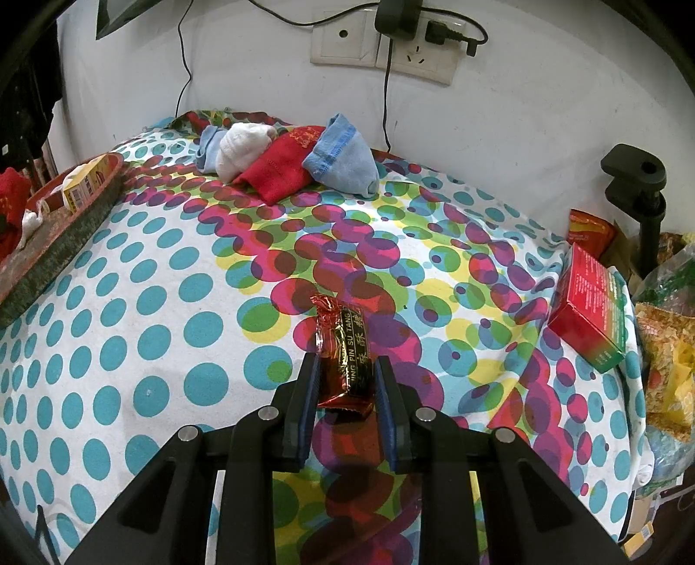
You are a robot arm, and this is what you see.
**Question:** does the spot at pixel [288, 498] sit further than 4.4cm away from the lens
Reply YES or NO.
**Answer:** YES

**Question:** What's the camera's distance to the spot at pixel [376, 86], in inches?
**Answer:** 9.4in

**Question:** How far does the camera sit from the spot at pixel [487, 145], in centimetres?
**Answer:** 23.5cm

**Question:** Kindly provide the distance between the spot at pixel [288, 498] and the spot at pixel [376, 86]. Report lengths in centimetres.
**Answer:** 36.5cm

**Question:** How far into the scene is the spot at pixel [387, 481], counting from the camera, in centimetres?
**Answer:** 9.0cm

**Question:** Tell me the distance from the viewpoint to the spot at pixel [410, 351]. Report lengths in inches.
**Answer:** 5.5in

